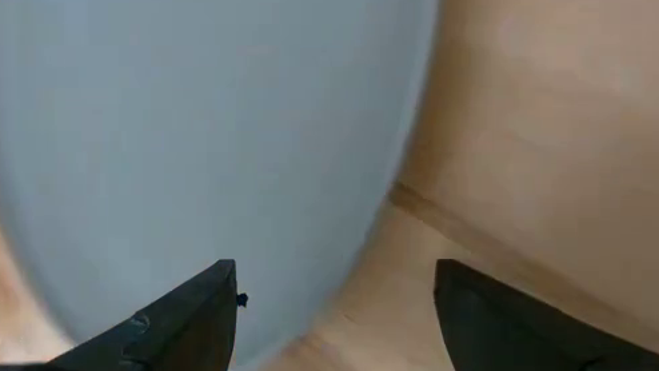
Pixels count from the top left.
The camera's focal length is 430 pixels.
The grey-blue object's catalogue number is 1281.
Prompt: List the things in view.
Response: Rounded grey-blue object, light brown surface, two dark gripper fingers

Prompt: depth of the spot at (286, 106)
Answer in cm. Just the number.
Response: 14

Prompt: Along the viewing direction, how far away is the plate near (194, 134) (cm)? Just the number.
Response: 16

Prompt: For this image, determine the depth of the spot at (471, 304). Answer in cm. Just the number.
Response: 9

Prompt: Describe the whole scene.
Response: A large, smooth, grey-blue object with a curved edge fills much of the left side, resting on or hovering over a light brown surface that looks like wood. Two dark gripper fingers reach in from the bottom of the view, with a gap between them. The picture is rather blurry.

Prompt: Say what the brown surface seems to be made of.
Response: Wood

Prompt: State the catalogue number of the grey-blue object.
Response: 1281

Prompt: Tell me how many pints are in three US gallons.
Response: There are 24 US pints in three US gallons.

